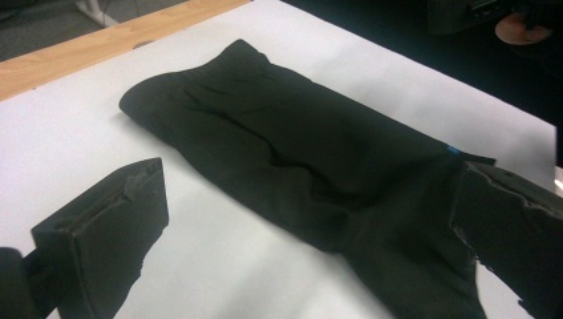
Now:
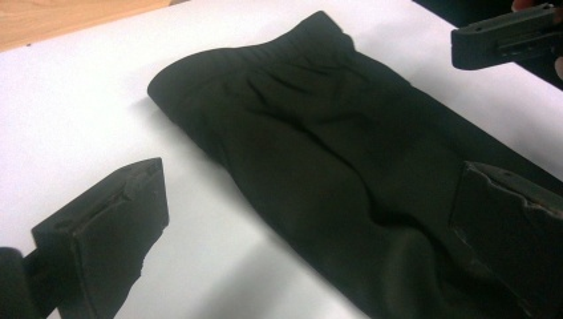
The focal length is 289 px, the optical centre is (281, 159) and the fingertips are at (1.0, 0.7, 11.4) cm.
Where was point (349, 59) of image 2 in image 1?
[264, 69]
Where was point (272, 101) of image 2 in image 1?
[204, 102]
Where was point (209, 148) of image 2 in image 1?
[163, 137]
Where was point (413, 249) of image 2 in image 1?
[296, 177]
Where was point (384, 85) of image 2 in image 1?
[291, 84]
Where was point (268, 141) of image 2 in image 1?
[201, 126]
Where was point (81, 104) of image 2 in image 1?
[74, 121]
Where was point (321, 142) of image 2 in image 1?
[241, 125]
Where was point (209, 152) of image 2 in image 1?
[164, 139]
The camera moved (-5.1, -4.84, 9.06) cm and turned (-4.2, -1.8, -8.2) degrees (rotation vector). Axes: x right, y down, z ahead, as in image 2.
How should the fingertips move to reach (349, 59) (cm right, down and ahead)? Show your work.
Same point in image 1: (264, 69)
Lens distortion: small
Without the rotation = (264, 69) rotated by (4.2, 1.8, 8.2) degrees = (288, 44)
Parallax in x = 288 - 349 = -61 px
Pixels from centre = 288 - 281 = 7 px
Depth = (focal length * move right - pixels from centre * move ahead) / parallax = (289 * (-5.1) - 7 * 9.06) / (-61) = (-1473.9 - 63.42) / (-61) = -1537.32 / (-61) = 25.2 cm
Right of the camera = (x - centre x) * depth / focal length = (349 - 281) * 25.2 / 289 = 5.9 cm
Down from the camera = (y - centre y) * depth / focal length = (59 - 159) * 25.2 / 289 = -8.7 cm
Offset = (right, down, depth) - fingertips = (5.9, -8.7, 25.2) - (1.0, 0.7, 11.4) = (4.9, -9.4, 13.8) cm
Is that point where the fingertips would close? no
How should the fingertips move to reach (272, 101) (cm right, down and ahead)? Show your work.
Same point in image 1: (204, 102)
Lens distortion: small
Without the rotation = (204, 102) rotated by (4.2, 1.8, 8.2) degrees = (223, 70)
Parallax in x = 223 - 272 = -49 px
Pixels from centre = 223 - 281 = -58 px
Depth = (focal length * move right - pixels from centre * move ahead) / parallax = (289 * (-5.1) - (-58) * 9.06) / (-49) = (-1473.9 - (-525.48)) / (-49) = -948.42 / (-49) = 19.4 cm
Right of the camera = (x - centre x) * depth / focal length = (272 - 281) * 19.4 / 289 = -0.6 cm
Down from the camera = (y - centre y) * depth / focal length = (101 - 159) * 19.4 / 289 = -3.9 cm
Offset = (right, down, depth) - fingertips = (-0.6, -3.9, 19.4) - (1.0, 0.7, 11.4) = (-1.6, -4.6, 8.0) cm
Is that point where the fingertips would close? no
